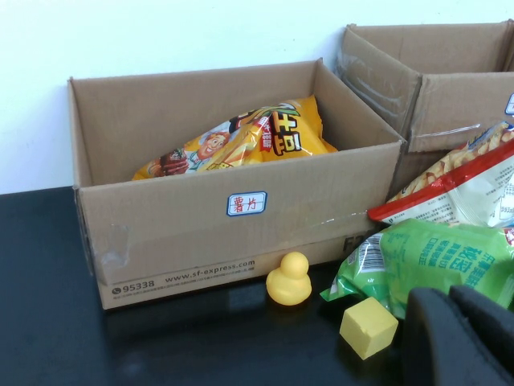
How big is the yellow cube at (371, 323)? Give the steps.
True size ≈ 4.9 cm
Edge pixels: (348, 344), (387, 310)
Size in pixels = √((387 - 348)² + (344 - 310)²) = 52 px
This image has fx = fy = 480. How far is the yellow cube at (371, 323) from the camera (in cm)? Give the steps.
Depth = focal length × true size / size in pixels = 480 × 4.9 / 52 = 45.2 cm
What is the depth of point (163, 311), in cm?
48.9
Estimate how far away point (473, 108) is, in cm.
51.5
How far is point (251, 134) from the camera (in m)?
0.539
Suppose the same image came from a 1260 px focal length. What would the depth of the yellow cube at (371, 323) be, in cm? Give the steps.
Depth = focal length × true size / size in pixels = 1260 × 4.9 / 52 = 118.7 cm
